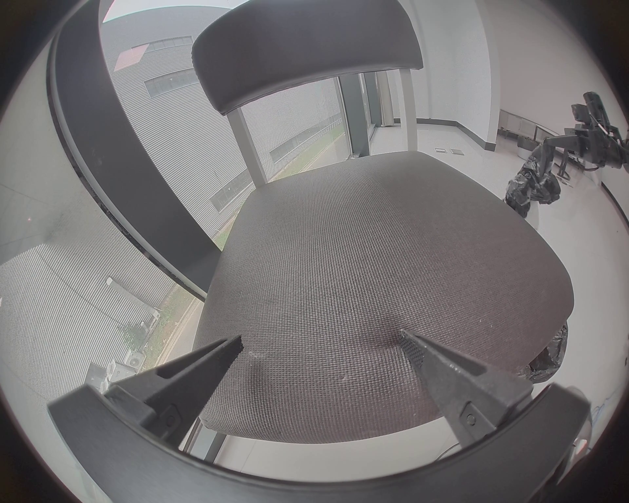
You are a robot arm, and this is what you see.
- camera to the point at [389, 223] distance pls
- ~15.5 cm
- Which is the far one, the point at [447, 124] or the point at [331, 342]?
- the point at [447, 124]
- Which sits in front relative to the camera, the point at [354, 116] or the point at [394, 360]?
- the point at [394, 360]
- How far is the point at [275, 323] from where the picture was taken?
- ~11.7 cm
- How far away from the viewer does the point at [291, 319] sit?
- ~11.6 cm
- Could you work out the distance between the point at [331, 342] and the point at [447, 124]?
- ~343.7 cm
